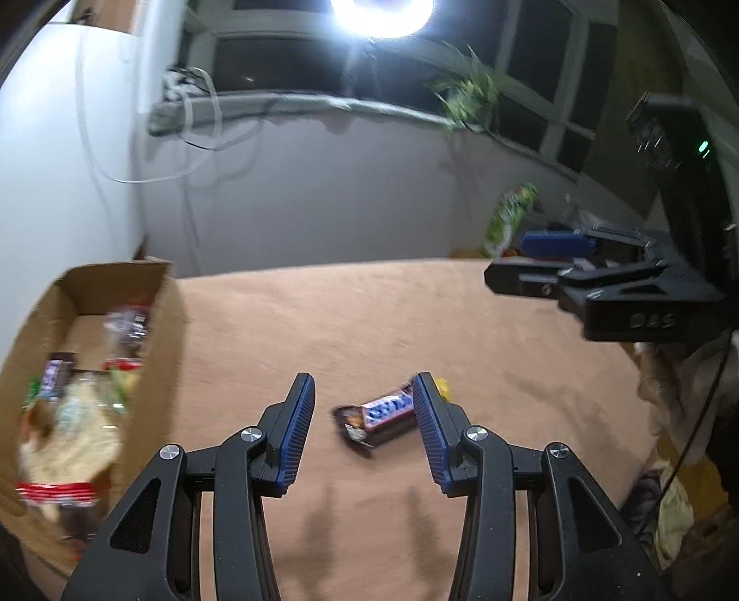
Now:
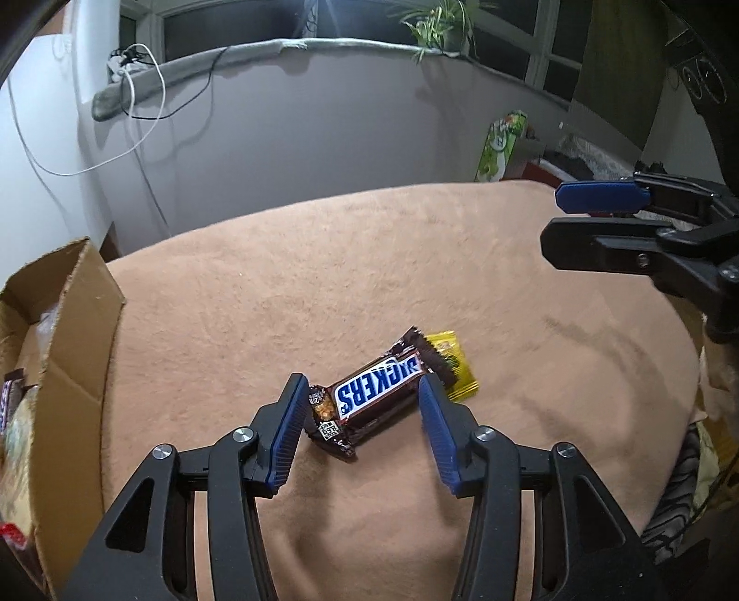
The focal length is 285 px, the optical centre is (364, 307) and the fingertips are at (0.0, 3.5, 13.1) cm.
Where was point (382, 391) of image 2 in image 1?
[396, 412]
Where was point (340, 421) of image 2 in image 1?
[366, 429]
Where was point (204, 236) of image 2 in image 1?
[261, 280]
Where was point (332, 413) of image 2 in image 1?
[360, 423]
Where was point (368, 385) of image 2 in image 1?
[386, 407]
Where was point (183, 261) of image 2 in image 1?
[244, 298]
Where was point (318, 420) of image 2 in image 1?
[350, 427]
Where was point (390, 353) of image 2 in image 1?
[401, 389]
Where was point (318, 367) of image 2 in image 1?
[351, 394]
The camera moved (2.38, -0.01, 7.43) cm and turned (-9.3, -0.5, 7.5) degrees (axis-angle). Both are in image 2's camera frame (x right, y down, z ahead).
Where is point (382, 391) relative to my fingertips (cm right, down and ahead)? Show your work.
In image 1: (396, 412)
Lens distortion: too large to triangulate
Depth: about 13.2 cm
Right of the camera = (x - centre x) * depth / focal length = (382 - 364) * 13.2 / 285 = 0.8 cm
Down from the camera = (y - centre y) * depth / focal length = (391 - 307) * 13.2 / 285 = 3.9 cm
Offset = (right, down, depth) - fingertips = (0.8, 3.9, 13.2) - (0.0, 3.5, 13.1) = (0.8, 0.4, 0.1) cm
Between the fingers? yes
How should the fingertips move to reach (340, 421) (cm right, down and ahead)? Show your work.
In image 1: (366, 429)
Lens distortion: too large to triangulate
Depth: about 12.3 cm
Right of the camera: about -1.1 cm
Down from the camera: about 5.3 cm
Offset = (right, down, depth) - fingertips = (-1.1, 5.3, 12.3) - (0.0, 3.5, 13.1) = (-1.1, 1.8, -0.8) cm
Between the fingers? maybe
